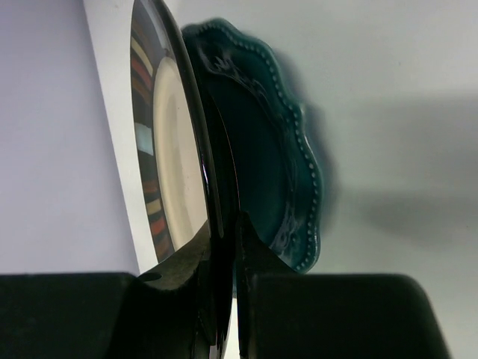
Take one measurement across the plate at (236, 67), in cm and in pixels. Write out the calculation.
Actual size ≈ 14.4 cm
Edges: (225, 21), (309, 268)
Apparent size = √((309 − 225)² + (268 − 21)²) = 261 px
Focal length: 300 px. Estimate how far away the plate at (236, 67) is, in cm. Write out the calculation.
Distance = focal length × actual size ÷ apparent size = 300 × 14.4 ÷ 261 = 16.6 cm
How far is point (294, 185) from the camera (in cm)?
15.6
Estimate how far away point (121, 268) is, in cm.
53.1
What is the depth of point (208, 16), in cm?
21.9
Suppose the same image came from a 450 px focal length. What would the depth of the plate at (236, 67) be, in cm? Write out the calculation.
Distance = focal length × actual size ÷ apparent size = 450 × 14.4 ÷ 261 = 24.8 cm
